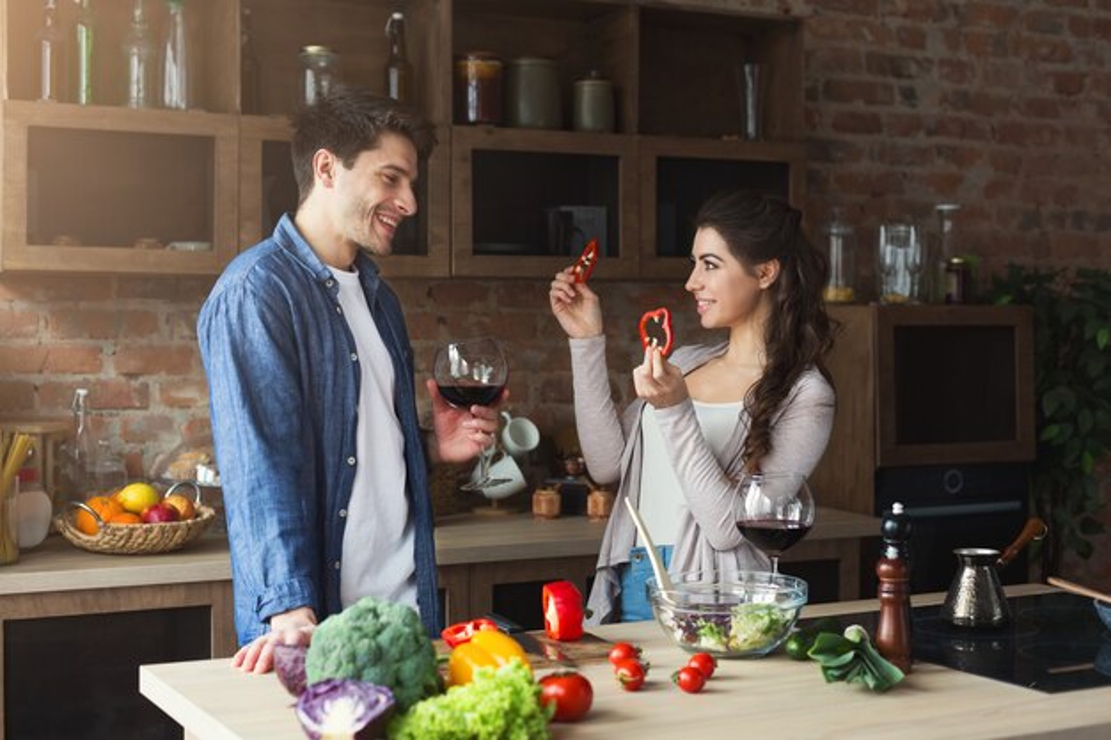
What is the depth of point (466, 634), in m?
2.244
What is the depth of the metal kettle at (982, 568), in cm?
262.1
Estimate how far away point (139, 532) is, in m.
3.520
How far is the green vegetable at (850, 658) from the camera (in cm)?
218.8
